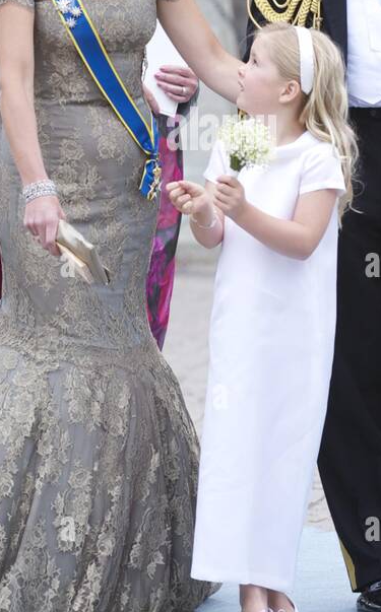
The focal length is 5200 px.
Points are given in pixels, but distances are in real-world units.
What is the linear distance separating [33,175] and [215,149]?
45 cm

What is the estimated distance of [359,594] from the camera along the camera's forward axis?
12.3 metres

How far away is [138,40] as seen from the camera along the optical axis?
38.7 ft

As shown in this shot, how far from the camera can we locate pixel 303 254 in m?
11.4

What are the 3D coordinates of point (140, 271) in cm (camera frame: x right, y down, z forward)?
(-12, -8, 1203)

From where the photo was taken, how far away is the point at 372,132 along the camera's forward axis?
11.9 metres

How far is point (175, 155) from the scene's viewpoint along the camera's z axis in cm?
1315

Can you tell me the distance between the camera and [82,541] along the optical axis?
11486mm

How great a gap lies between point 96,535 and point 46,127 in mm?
946

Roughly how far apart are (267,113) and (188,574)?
1117mm

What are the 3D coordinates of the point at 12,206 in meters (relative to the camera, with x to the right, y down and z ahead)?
(-0.40, -0.23, 11.76)

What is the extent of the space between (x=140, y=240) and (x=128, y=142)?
0.89ft

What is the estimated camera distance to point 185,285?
72.1 feet

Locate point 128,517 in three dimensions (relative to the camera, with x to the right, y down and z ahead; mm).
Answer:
(-139, 473, 11664)

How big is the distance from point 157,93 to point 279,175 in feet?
4.48

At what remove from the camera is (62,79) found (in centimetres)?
1173

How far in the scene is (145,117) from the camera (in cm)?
1194

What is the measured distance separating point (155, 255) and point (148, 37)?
126cm
